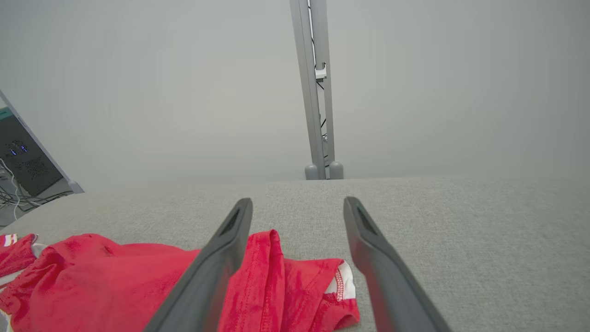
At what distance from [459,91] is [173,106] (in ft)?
2.365

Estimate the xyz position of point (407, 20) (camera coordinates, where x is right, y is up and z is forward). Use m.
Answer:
(0.229, 0.332, 0.447)

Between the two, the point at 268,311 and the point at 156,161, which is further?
the point at 156,161

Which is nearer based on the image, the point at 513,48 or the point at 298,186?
the point at 298,186

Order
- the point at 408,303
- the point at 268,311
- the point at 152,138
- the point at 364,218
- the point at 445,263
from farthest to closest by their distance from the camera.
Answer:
1. the point at 152,138
2. the point at 445,263
3. the point at 268,311
4. the point at 364,218
5. the point at 408,303

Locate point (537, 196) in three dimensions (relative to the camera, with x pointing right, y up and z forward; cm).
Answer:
(32.1, -1.7, 28.4)

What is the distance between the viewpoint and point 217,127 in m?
0.636

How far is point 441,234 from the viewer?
25.1 cm

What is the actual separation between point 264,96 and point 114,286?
0.504 metres

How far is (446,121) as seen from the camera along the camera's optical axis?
1.771 feet

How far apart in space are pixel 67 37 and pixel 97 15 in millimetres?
121

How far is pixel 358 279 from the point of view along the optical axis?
216 millimetres

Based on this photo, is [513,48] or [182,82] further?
[182,82]

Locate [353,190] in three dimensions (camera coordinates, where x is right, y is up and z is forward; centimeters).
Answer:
(9.1, -1.1, 34.9)

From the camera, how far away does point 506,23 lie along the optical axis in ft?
1.364

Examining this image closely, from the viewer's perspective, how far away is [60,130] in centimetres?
72.7

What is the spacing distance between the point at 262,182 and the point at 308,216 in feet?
1.426

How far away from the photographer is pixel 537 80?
17.97 inches

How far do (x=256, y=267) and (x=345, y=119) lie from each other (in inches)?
19.08

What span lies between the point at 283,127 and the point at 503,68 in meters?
0.504

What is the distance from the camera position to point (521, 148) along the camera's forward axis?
54.2 cm

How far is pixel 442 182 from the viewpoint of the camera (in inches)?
13.35

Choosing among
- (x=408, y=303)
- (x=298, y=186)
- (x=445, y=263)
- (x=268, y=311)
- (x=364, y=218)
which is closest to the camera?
(x=408, y=303)
